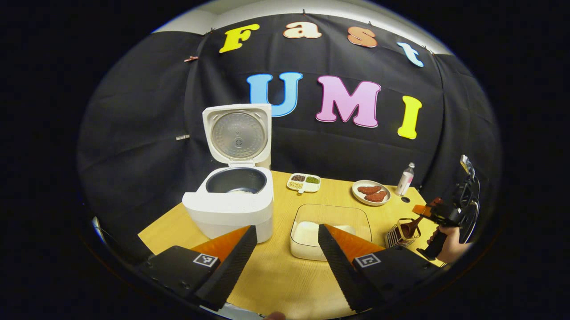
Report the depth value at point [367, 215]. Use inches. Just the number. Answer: 18.1
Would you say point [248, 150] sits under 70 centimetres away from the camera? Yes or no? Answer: Yes
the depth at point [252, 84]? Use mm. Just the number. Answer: 704
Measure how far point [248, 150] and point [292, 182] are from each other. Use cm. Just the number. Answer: 29.6
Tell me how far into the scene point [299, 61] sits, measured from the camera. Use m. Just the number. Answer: 0.593
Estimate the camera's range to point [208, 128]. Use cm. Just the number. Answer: 43.5
